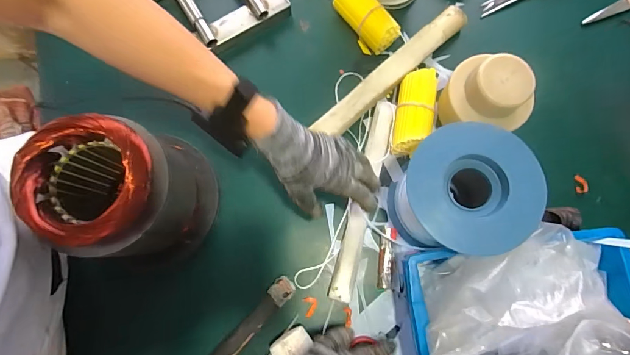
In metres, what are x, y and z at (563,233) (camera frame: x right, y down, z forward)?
(0.297, 0.067, 0.428)

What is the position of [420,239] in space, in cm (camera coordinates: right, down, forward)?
(15.3, 9.0, 52.1)

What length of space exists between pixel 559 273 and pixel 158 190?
464 mm

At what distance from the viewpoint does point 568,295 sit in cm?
39.6

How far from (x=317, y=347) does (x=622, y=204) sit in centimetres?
48.4

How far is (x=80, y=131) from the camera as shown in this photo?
0.378 meters

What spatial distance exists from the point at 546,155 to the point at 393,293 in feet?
1.043

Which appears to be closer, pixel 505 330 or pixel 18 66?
pixel 505 330

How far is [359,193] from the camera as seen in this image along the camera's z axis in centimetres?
41.1

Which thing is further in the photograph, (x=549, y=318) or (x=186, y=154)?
(x=186, y=154)

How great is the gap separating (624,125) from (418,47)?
0.335 metres

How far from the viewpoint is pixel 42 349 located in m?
0.398

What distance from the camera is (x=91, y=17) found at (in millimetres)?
279

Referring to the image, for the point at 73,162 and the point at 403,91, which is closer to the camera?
the point at 73,162

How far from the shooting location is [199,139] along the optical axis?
56.1 centimetres

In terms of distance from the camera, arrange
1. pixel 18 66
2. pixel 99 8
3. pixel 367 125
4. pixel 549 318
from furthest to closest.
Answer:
pixel 18 66, pixel 367 125, pixel 549 318, pixel 99 8

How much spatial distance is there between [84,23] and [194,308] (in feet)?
1.303

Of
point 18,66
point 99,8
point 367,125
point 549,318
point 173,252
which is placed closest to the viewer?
point 99,8

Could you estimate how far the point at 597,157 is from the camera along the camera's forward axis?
54.2 cm

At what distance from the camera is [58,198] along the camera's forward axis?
1.304 feet

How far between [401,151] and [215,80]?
1.006 ft

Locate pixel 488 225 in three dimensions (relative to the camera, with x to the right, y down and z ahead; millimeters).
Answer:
(191, 53, 395)

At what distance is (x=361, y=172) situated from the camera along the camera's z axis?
1.380ft
